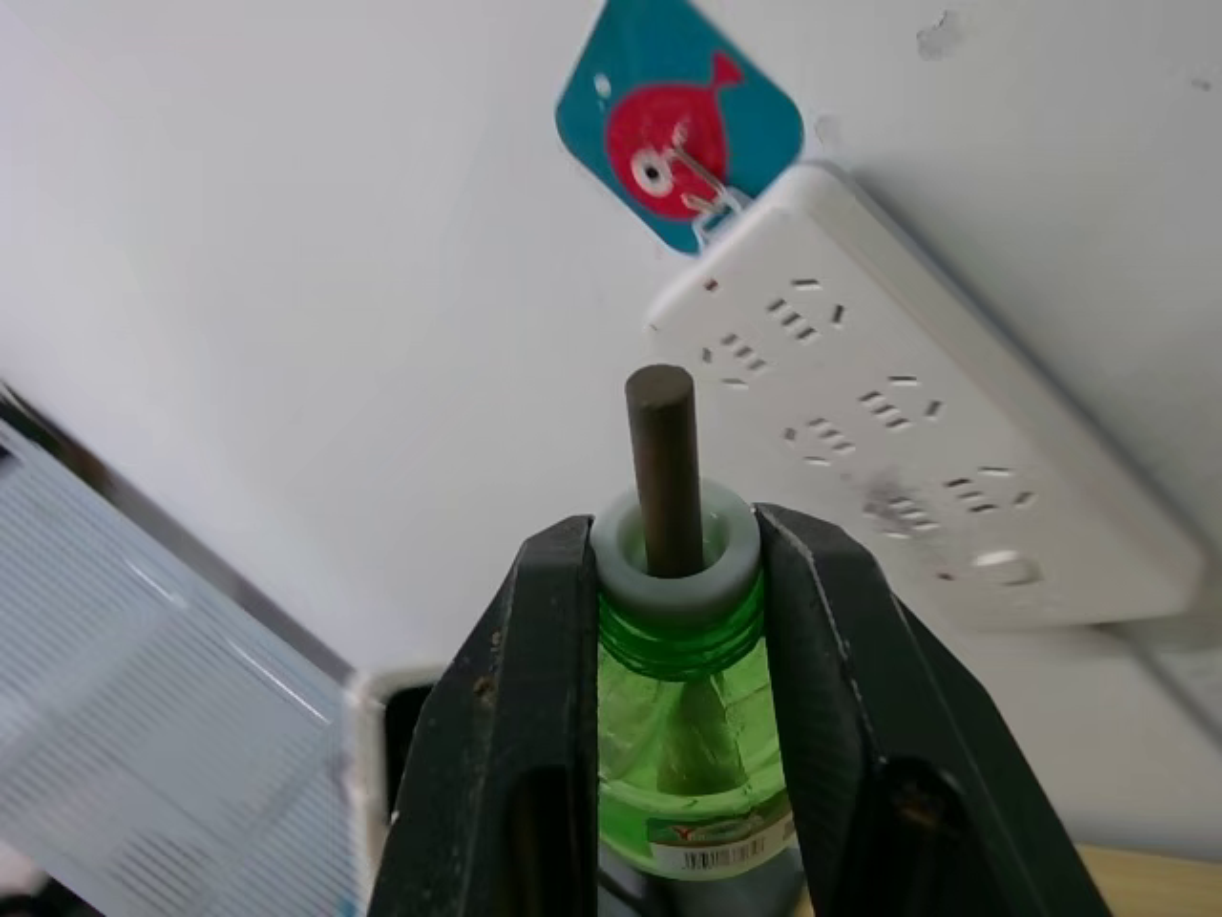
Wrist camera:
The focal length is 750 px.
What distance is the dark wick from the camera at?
3.3 inches
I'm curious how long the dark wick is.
1.0 inches
